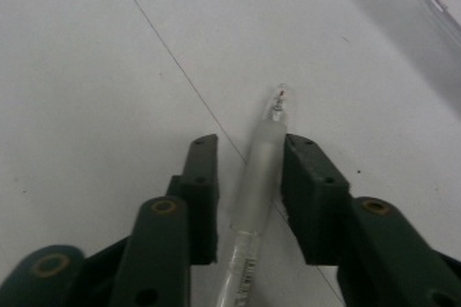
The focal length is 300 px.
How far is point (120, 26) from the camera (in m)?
0.122
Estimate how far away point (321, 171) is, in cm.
7.4
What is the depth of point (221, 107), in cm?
11.6
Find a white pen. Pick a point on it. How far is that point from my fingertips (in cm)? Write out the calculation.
Where the fingertips would meet: pixel (247, 165), depth ≈ 11.2 cm
White pen: pixel (259, 187), depth ≈ 10.6 cm
Ahead = object depth − fingertip depth = 10.6 − 11.2 = -0.6 cm
Right of the fingertips ≈ 0.4 cm
Down from the fingertips ≈ 0.7 cm
Total distance = √(ahead² + right² + down²) = √((-0.6)² + 0.4² + 0.7²) = 1.0 cm
